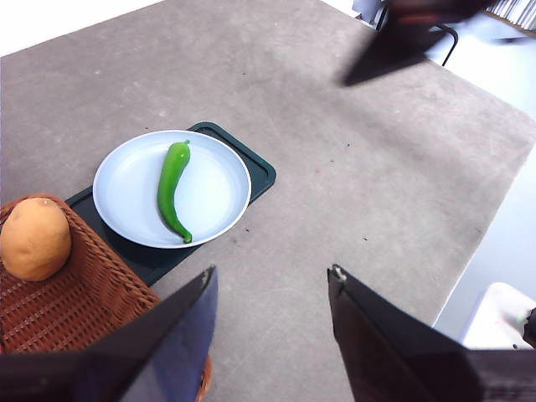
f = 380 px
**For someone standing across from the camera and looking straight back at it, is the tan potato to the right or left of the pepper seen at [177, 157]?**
Right

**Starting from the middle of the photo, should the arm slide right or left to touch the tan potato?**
Left

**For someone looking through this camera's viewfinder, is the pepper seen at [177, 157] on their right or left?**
Left

